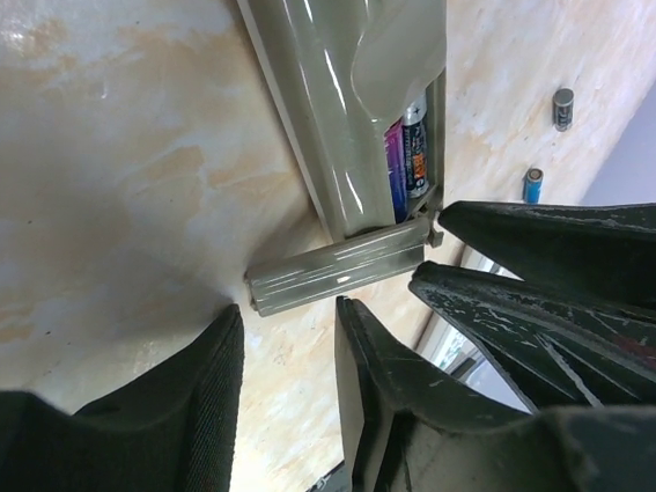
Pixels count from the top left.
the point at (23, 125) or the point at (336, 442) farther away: The point at (336, 442).
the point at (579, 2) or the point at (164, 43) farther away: The point at (579, 2).
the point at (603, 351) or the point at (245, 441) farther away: The point at (245, 441).
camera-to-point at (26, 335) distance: 9.3 cm.
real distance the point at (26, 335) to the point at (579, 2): 27.3 cm.
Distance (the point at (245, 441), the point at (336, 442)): 14.1 cm.
